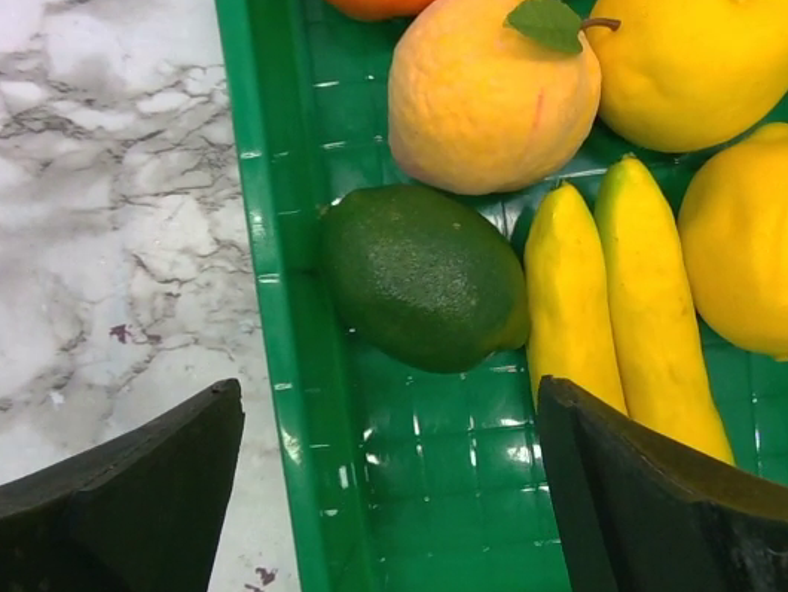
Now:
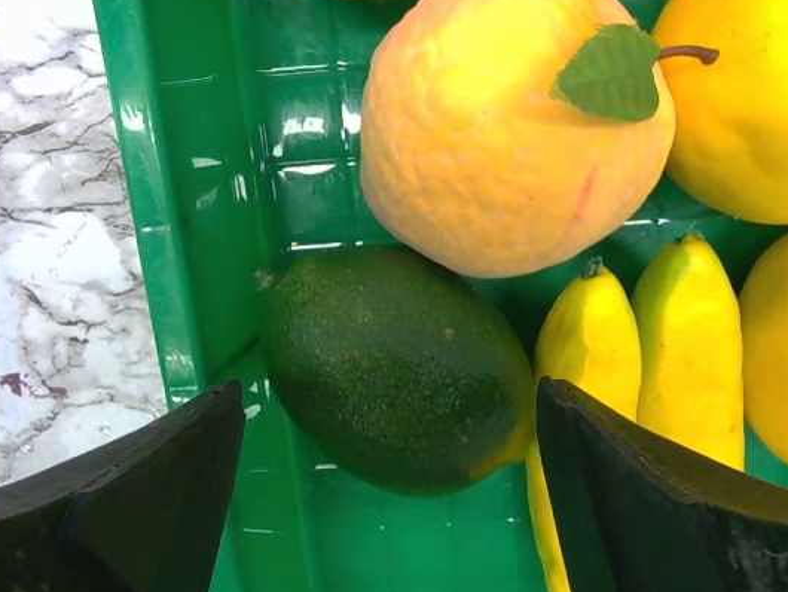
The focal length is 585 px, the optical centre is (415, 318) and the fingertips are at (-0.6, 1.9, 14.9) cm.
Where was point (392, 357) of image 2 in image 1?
[416, 241]
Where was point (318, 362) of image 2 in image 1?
[364, 249]
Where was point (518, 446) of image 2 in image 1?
[516, 326]
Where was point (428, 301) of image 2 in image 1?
[441, 205]
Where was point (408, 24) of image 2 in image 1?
[416, 22]
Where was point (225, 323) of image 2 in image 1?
[296, 246]
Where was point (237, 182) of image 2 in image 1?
[300, 154]
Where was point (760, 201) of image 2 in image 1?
[672, 127]
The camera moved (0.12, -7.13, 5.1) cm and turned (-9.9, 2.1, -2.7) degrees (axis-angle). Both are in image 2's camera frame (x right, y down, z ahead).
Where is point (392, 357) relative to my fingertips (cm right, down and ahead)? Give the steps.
Same point in image 1: (416, 241)
Lens distortion: small
With the camera's turn undone = (416, 241) rotated by (9.9, -2.1, 2.7) degrees = (400, 134)
Shift in y = 134 - 357 = -223 px
Pixels from centre = 134 - 318 = -184 px
Depth = (focal length * move down - pixels from centre * move ahead) / shift = (585 * (-7.13) - (-184) * 5.1) / (-223) = (-4171.05 - (-938.4)) / (-223) = -3232.65 / (-223) = 14.5 cm
Right of the camera = (x - centre x) * depth / focal length = (392 - 415) * 14.5 / 585 = -0.6 cm
Down from the camera = (y - centre y) * depth / focal length = (357 - 318) * 14.5 / 585 = 1.0 cm
From the fingertips = (right, down, depth) - fingertips = (-0.6, 1.0, 14.5) - (-0.6, 1.9, 14.9) = (0.0, -0.9, -0.4) cm
Between the fingers? yes
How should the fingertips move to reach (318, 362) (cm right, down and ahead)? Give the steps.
Same point in image 1: (364, 249)
Lens distortion: small
With the camera's turn undone = (364, 249) rotated by (9.9, -2.1, 2.7) degrees = (346, 140)
Shift in y = 140 - 362 = -222 px
Pixels from centre = 140 - 318 = -178 px
Depth = (focal length * move down - pixels from centre * move ahead) / shift = (585 * (-7.13) - (-178) * 5.1) / (-222) = (-4171.05 - (-907.8)) / (-222) = -3263.25 / (-222) = 14.7 cm
Right of the camera = (x - centre x) * depth / focal length = (318 - 415) * 14.7 / 585 = -2.4 cm
Down from the camera = (y - centre y) * depth / focal length = (362 - 318) * 14.7 / 585 = 1.1 cm
From the fingertips = (right, down, depth) - fingertips = (-2.4, 1.1, 14.7) - (-0.6, 1.9, 14.9) = (-1.8, -0.8, -0.2) cm
Between the fingers? maybe
